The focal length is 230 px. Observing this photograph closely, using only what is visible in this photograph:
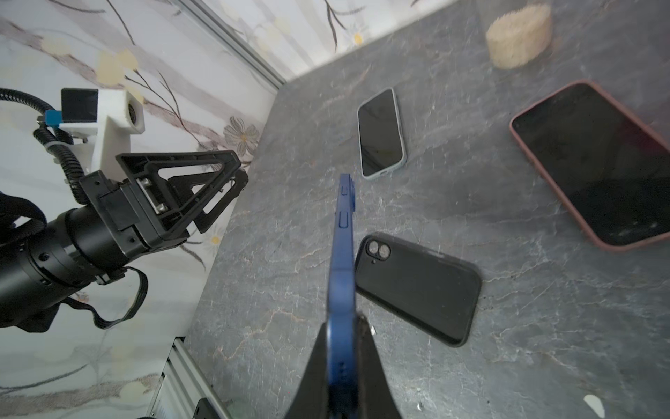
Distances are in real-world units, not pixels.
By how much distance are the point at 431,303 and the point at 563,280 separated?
0.116 metres

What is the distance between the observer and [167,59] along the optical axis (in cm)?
56.0

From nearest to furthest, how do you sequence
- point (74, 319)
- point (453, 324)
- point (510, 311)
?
point (510, 311) → point (453, 324) → point (74, 319)

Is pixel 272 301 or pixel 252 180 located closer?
pixel 272 301

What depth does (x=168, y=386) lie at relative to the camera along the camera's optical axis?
53.1 cm

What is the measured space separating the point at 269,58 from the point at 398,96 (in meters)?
0.485

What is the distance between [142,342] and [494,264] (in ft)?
2.414

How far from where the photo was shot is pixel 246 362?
0.411 metres

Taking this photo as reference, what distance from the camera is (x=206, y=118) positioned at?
0.628 metres

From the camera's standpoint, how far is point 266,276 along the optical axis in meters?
0.458

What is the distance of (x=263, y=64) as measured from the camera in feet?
2.320

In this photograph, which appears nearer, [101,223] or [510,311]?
[101,223]

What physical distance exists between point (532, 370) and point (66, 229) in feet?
1.275

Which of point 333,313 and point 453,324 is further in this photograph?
point 453,324

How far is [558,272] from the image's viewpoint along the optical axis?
0.208 meters

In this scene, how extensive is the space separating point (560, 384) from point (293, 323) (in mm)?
316

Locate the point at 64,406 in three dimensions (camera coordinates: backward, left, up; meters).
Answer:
(-0.465, 0.546, -0.375)

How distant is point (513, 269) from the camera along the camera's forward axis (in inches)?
8.96

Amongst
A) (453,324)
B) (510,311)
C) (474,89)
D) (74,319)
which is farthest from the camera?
(74,319)

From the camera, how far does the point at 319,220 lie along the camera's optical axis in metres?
0.418

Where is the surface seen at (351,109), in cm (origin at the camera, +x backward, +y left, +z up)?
(-47.0, -1.5, 16.9)

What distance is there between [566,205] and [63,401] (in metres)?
0.867

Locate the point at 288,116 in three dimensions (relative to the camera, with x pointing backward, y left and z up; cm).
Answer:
(-63.1, 14.8, 21.1)
